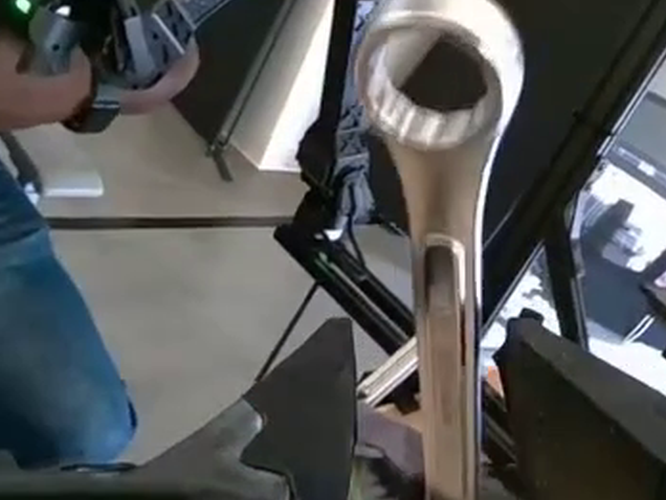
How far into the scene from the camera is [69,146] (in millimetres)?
1006

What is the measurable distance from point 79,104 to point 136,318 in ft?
4.361

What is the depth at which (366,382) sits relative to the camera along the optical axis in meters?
0.582

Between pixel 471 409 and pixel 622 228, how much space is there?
2.363m

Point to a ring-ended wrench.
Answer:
[437,236]

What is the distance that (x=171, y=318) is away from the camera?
6.068 ft

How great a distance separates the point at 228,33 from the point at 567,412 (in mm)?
2944

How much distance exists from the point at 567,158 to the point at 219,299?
1617mm

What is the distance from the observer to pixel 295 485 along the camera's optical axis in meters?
0.062

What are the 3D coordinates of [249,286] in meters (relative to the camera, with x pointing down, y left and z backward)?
(0.124, 0.279, -2.153)

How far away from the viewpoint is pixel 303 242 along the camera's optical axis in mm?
774

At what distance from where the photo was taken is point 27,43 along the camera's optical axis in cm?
47.3

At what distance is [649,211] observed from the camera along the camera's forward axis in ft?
7.313

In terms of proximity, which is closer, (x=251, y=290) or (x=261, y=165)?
(x=251, y=290)

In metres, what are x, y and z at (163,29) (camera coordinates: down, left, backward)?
(-0.176, 0.134, -0.501)

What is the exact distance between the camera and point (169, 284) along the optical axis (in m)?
1.982

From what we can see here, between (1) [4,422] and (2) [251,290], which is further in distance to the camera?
(2) [251,290]

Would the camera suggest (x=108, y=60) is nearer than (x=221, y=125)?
Yes
